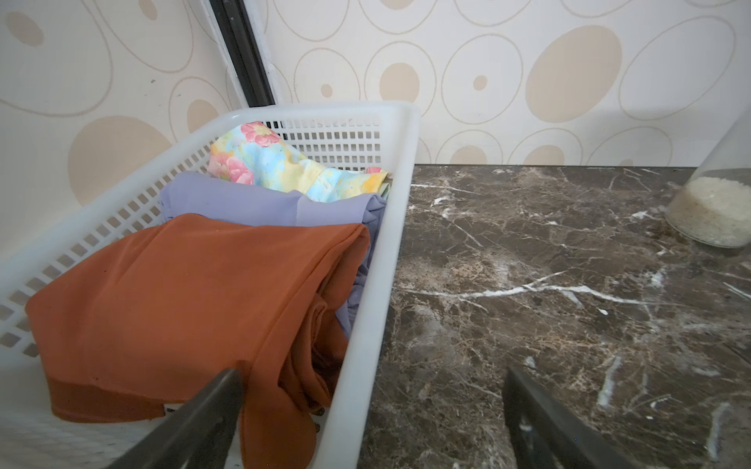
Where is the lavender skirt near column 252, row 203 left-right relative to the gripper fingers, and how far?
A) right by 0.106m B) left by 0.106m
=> B
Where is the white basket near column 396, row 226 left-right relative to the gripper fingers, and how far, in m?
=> Right by 0.014m
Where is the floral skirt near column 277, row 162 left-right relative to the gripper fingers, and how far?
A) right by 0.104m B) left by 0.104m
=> B
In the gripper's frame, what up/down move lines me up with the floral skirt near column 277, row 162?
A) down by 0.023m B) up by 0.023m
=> B
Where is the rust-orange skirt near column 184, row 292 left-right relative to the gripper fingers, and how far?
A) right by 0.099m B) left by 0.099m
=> B
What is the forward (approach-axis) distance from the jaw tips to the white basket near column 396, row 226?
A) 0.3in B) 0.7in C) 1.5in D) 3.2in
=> D
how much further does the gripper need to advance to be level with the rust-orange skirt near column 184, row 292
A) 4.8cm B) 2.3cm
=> A
